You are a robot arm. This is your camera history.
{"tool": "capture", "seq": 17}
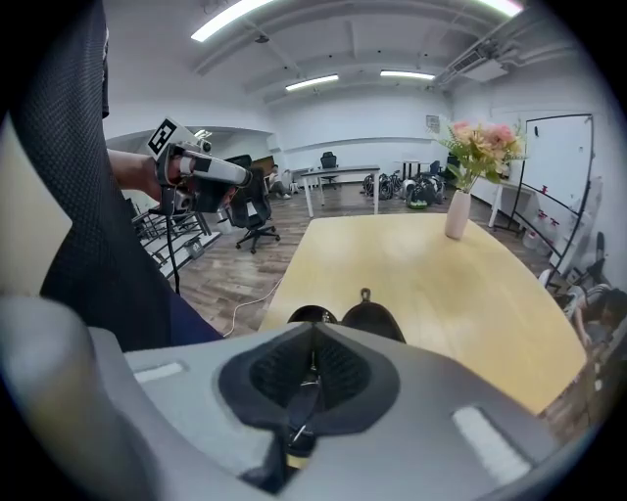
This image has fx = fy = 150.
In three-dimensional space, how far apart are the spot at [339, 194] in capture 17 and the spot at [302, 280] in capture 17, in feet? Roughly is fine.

13 feet.

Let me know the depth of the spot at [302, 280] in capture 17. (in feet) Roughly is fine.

1 foot.

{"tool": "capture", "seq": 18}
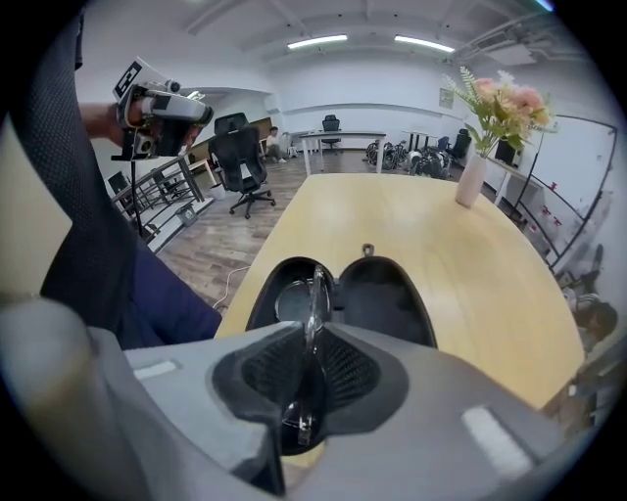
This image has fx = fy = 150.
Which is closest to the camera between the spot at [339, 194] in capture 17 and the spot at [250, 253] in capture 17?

The spot at [250, 253] in capture 17.

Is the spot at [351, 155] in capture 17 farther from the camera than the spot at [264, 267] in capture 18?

Yes.

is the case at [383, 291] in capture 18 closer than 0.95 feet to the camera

Yes.

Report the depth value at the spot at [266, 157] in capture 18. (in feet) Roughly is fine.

13 feet.

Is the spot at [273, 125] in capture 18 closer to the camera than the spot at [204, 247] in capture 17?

No.

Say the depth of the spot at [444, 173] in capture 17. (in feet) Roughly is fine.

11 feet.

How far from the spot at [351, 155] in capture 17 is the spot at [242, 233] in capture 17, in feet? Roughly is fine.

14 feet.

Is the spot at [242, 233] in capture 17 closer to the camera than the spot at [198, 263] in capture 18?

No.

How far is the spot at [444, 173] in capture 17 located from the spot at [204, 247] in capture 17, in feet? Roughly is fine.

22 feet.

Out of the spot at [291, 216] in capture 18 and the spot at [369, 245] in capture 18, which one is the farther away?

The spot at [291, 216] in capture 18.

